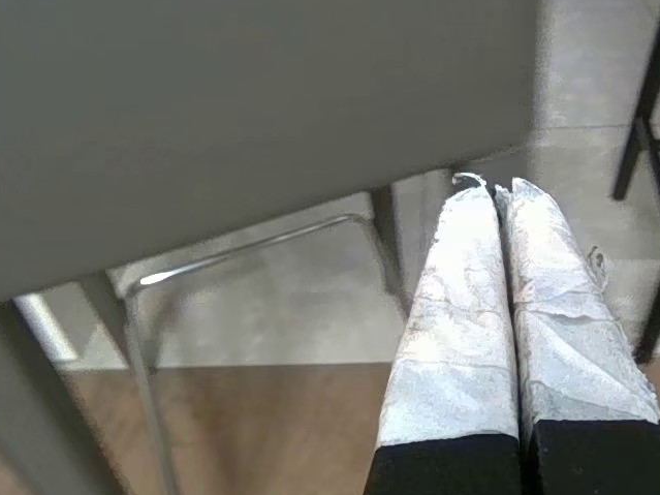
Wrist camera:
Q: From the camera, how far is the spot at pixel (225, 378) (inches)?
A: 39.1 inches
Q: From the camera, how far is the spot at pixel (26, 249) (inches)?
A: 14.1 inches
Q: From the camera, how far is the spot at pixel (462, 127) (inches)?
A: 15.5 inches
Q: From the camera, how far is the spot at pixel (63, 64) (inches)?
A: 12.0 inches
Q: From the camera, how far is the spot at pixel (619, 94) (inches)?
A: 54.7 inches
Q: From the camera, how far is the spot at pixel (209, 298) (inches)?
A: 44.1 inches
